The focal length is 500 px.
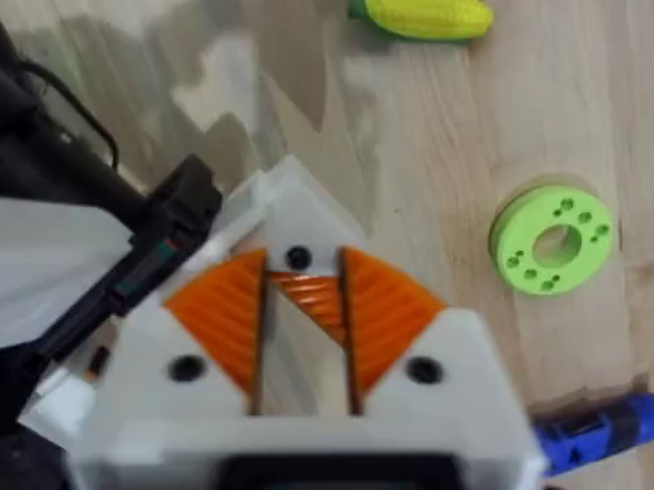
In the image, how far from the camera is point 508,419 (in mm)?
111

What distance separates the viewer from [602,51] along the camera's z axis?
0.354m

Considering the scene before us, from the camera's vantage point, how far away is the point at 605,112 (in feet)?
1.221

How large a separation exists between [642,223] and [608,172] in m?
0.058

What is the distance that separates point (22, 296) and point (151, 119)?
223mm

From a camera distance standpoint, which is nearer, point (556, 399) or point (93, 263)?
point (93, 263)

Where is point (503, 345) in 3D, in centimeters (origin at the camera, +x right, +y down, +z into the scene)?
(15.5, 8.8, 45.3)

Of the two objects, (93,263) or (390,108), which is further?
(390,108)

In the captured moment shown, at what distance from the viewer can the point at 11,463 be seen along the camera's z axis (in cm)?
157.1

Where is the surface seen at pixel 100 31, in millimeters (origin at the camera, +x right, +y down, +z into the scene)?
(-150, -141, 318)

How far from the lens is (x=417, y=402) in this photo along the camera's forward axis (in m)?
0.116

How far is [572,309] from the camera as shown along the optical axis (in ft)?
1.452

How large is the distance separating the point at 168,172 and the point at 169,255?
8.05 inches

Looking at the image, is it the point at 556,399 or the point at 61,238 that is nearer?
the point at 61,238

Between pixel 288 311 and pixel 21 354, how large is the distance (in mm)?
246

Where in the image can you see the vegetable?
(424, 17)

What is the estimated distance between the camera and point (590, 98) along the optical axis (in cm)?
36.7

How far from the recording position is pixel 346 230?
0.647ft
